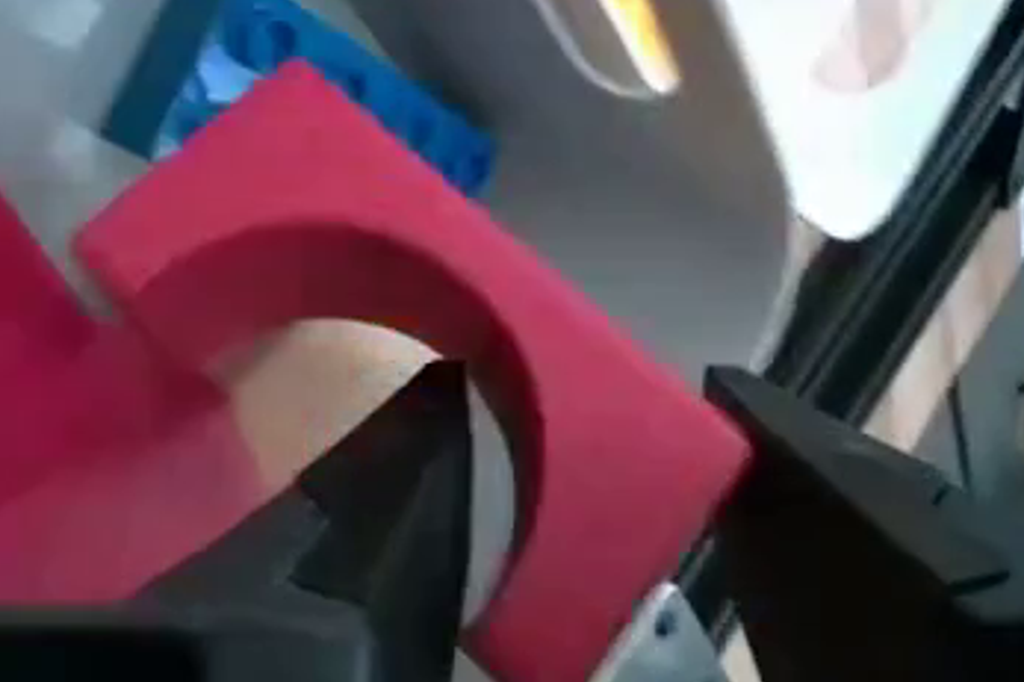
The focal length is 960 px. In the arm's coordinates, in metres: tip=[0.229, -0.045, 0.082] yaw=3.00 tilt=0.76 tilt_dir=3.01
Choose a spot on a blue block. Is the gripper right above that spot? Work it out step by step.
Blue block: pixel (205, 22)
Spot straight below the gripper: (226, 220)
Gap right in the picture ~ -0.007 m
Gap up in the picture ~ 0.036 m
Picture right, in the arm's axes = (cos(yaw), sin(yaw)) = (cos(3.00), sin(3.00)) = (-0.990, 0.141)
Picture up, in the arm's axes = (-sin(yaw), cos(yaw)) = (-0.141, -0.990)
Move = gap right * picture right + gap up * picture up = -0.007 * (-0.990, 0.141) + 0.036 * (-0.141, -0.990) = (0.002, -0.037) m
Target = tip + move = (0.229, -0.045) + (0.002, -0.037) = (0.231, -0.082) m
Length of the move = sqrt(0.002**2 + (-0.037)**2) = 0.037 m
Lined up (within 0.02 m)? 0.037 >= 0.02, so no
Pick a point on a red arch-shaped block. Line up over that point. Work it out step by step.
Red arch-shaped block: pixel (373, 264)
Spot straight below the gripper: (226, 220)
Gap right in the picture ~ -0.022 m, ignoring height (the point only appears right of the landing spot because of the viewpoint)
Gap up in the picture ~ 0.020 m, ignoring height (the point only appears below the landing spot because of the viewpoint)
Picture right, in the arm's axes = (cos(yaw), sin(yaw)) = (cos(3.00), sin(3.00)) = (-0.990, 0.141)
Picture up, in the arm's axes = (-sin(yaw), cos(yaw)) = (-0.141, -0.990)
Move = gap right * picture right + gap up * picture up = -0.022 * (-0.990, 0.141) + 0.020 * (-0.141, -0.990) = (0.019, -0.023) m
Target = tip + move = (0.229, -0.045) + (0.019, -0.023) = (0.248, -0.068) m
Length of the move = sqrt(0.019**2 + (-0.023)**2) = 0.030 m
Lined up before moving (within 0.02 m)? 0.030 >= 0.02, so no
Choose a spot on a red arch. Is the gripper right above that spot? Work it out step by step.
Red arch: pixel (576, 544)
Spot straight below the gripper: (226, 220)
Gap right in the picture ~ -0.023 m, ignoring height (the point only appears right of the landing spot because of the viewpoint)
Gap up in the picture ~ 0.003 m
Picture right, in the arm's axes = (cos(yaw), sin(yaw)) = (cos(3.00), sin(3.00)) = (-0.990, 0.141)
Picture up, in the arm's axes = (-sin(yaw), cos(yaw)) = (-0.141, -0.990)
Move = gap right * picture right + gap up * picture up = -0.023 * (-0.990, 0.141) + 0.003 * (-0.141, -0.990) = (0.022, -0.006) m
Target = tip + move = (0.229, -0.045) + (0.022, -0.006) = (0.251, -0.051) m
Length of the move = sqrt(0.022**2 + (-0.006)**2) = 0.023 m
Lined up (within 0.02 m)? 0.023 >= 0.02, so no
